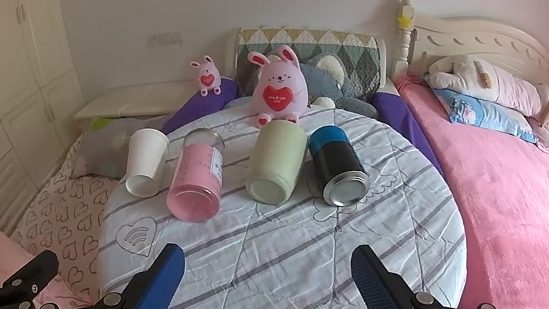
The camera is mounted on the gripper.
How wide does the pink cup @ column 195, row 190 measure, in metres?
0.062 metres
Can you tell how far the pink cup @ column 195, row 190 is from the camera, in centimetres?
29.1 centimetres
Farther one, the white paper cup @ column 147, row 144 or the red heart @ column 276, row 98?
the red heart
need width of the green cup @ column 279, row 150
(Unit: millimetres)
69 millimetres
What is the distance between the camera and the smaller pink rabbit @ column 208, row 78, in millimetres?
961 millimetres
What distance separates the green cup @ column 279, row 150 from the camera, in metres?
0.332 metres
